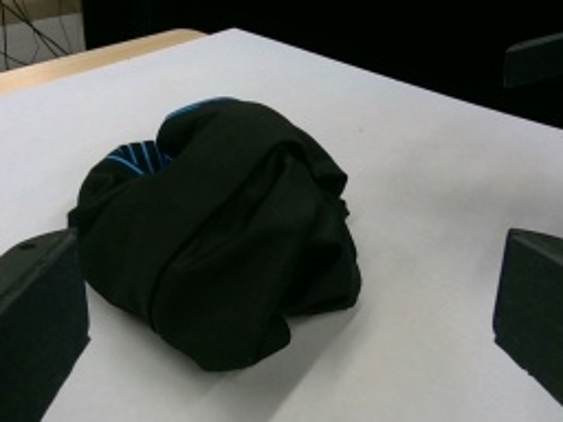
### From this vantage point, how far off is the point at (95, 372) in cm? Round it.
Estimated at 22 centimetres.

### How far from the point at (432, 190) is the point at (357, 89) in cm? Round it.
It comes to 20 centimetres.

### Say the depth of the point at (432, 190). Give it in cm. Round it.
Roughly 40 centimetres from the viewpoint.

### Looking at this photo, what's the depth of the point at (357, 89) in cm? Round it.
It's about 55 centimetres away.

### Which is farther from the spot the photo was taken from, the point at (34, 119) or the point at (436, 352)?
I think the point at (34, 119).

